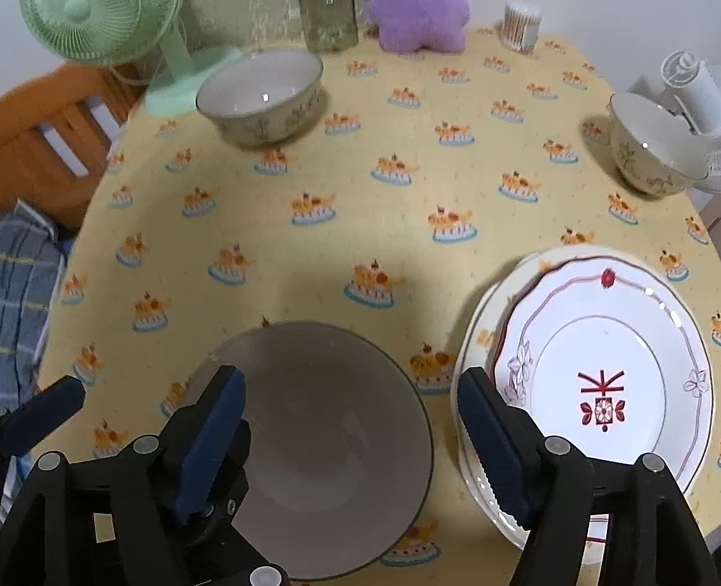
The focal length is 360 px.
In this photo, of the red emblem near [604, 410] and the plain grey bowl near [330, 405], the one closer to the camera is the plain grey bowl.
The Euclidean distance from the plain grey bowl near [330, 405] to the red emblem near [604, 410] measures 17.3 centimeters.
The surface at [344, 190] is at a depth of 30.3 centimeters.
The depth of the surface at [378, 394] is 15.0 centimeters.
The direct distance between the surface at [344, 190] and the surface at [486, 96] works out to 21.6 centimeters.
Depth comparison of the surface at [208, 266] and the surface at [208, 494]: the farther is the surface at [208, 266].
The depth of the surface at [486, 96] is 35.5 centimeters.
